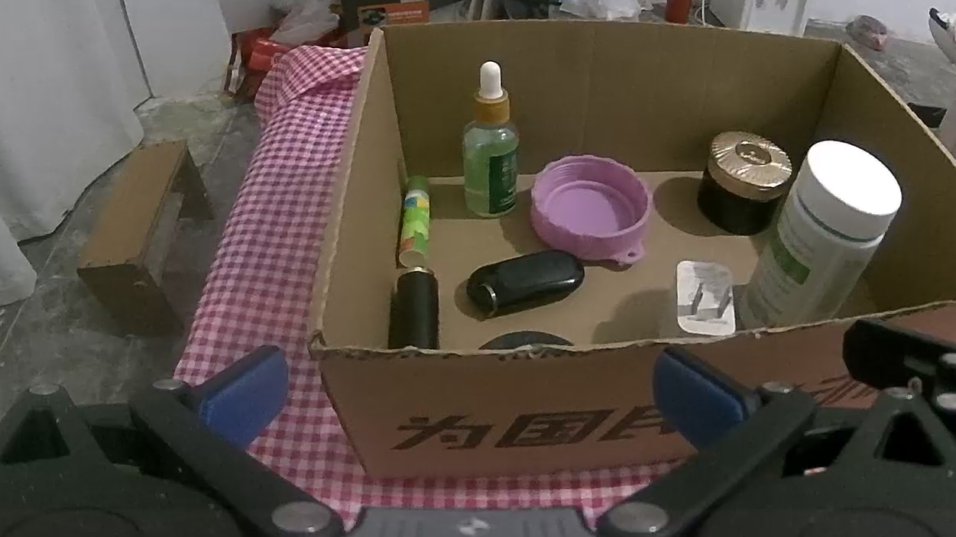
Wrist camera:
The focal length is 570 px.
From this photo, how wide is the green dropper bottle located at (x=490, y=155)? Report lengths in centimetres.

3.3 centimetres

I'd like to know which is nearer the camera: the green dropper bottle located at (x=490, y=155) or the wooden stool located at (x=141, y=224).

the green dropper bottle

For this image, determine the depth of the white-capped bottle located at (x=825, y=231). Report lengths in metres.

0.233 metres

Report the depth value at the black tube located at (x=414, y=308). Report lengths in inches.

11.7 inches

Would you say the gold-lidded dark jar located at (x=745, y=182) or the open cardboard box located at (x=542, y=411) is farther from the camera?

the gold-lidded dark jar

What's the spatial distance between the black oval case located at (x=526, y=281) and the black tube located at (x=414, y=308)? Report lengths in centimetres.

6.4 centimetres

